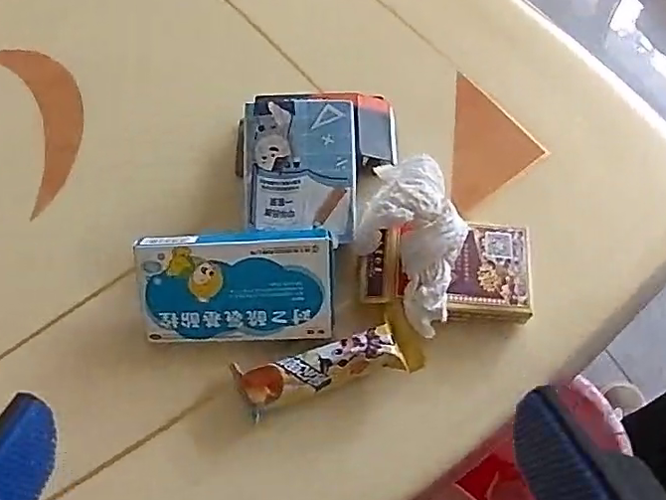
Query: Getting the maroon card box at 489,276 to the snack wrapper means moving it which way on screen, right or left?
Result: Left
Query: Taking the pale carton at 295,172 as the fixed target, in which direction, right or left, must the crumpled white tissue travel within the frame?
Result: Left
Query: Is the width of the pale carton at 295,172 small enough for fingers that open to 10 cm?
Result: Yes
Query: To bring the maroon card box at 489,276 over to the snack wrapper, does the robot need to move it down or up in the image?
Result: Down
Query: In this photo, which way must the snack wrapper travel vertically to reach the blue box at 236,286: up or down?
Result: Up
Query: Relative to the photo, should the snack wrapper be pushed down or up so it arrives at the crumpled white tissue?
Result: Up
